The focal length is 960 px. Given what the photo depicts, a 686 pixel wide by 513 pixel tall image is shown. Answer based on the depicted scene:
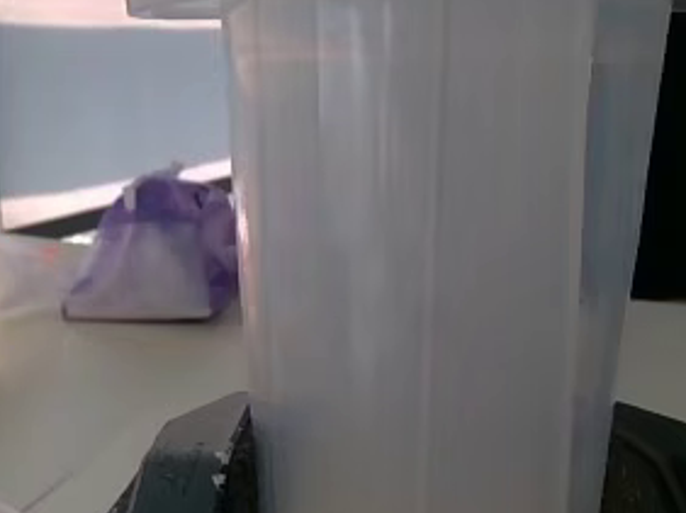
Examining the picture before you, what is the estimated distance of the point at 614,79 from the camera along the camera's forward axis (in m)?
0.079

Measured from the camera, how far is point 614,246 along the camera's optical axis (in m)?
0.083

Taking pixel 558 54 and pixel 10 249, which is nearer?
pixel 558 54

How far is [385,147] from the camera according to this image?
0.078 metres

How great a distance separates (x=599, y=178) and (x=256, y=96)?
29 mm

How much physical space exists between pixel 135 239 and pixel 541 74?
1.807 feet

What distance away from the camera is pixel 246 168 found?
0.088m

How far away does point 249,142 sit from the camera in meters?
0.087

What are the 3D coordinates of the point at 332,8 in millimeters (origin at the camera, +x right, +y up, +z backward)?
(-1, 19, -77)

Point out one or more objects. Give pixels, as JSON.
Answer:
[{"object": "clear syringe", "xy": [436, 446]}]

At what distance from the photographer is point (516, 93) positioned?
0.250 ft

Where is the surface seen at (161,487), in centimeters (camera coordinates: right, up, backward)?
(-1.5, -1.9, -7.5)

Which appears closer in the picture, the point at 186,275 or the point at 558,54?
the point at 558,54

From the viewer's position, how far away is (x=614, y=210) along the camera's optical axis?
0.269 ft

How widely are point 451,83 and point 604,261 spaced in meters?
0.021

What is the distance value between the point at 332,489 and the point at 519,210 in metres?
0.029

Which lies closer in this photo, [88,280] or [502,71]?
[502,71]

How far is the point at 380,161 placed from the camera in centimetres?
7.8
